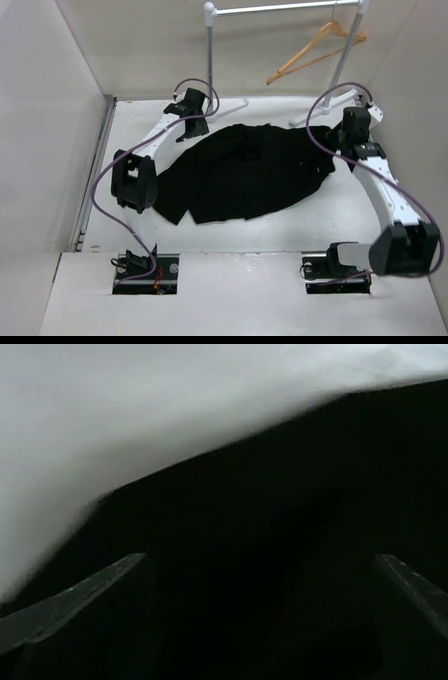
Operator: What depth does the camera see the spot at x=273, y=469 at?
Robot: 0.234 meters
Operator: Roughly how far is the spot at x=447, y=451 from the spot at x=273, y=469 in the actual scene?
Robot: 0.081 meters
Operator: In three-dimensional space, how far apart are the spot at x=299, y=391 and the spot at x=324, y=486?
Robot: 0.046 meters
